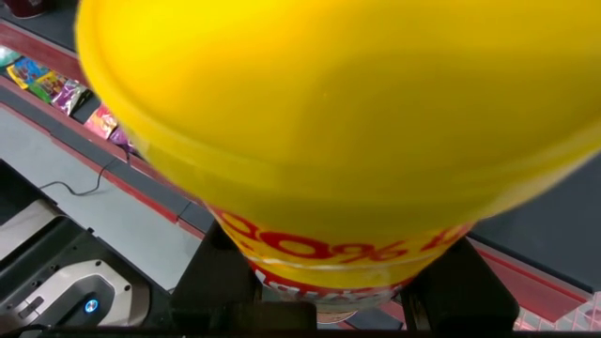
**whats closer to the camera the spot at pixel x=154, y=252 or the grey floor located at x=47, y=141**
spot at pixel x=154, y=252

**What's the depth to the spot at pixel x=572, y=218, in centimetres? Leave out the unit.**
26.6

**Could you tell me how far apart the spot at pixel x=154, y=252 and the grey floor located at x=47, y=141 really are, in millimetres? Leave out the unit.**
894

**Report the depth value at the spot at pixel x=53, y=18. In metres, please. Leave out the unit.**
0.516

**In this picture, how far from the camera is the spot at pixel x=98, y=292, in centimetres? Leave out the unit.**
42.2

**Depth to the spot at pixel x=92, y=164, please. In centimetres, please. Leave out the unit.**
142.0

